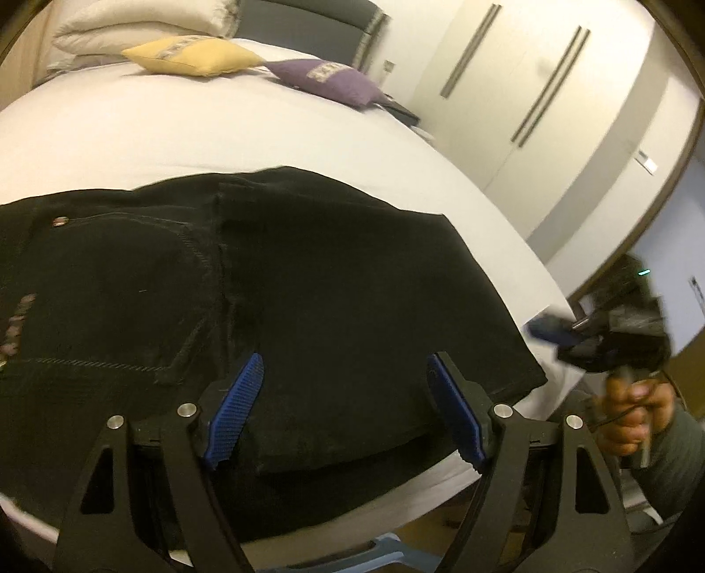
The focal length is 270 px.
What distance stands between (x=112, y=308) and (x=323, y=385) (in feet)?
0.450

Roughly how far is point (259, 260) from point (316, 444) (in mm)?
124

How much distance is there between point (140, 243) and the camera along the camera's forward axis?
151mm

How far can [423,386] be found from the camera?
160mm

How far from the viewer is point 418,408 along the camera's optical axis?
0.490 feet

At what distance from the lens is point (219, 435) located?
0.064 m

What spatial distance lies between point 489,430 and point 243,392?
83 millimetres

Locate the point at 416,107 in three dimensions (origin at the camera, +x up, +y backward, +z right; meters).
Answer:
(1.736, -2.183, 0.678)

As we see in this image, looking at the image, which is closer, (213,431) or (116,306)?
(213,431)

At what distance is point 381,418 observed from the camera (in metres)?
0.141

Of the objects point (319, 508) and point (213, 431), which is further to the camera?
point (319, 508)

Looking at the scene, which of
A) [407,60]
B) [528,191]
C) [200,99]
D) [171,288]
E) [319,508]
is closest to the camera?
[319,508]

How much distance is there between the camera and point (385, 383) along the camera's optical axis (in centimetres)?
15.6

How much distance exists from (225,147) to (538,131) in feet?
5.871

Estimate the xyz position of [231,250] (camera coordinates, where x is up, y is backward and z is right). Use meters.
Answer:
(0.025, -0.179, -0.080)

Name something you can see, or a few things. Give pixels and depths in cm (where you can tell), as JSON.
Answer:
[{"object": "purple cushion", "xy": [331, 79], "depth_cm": 75.9}, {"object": "pants", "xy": [308, 282], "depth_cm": 18.7}, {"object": "yellow cushion", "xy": [193, 55]}, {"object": "bed", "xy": [220, 132], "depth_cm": 33.1}, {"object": "wardrobe", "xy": [528, 88], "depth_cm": 115.3}, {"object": "small metal rivet", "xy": [60, 221]}]

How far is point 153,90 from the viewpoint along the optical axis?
395 mm

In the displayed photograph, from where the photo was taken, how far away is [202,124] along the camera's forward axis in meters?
0.333
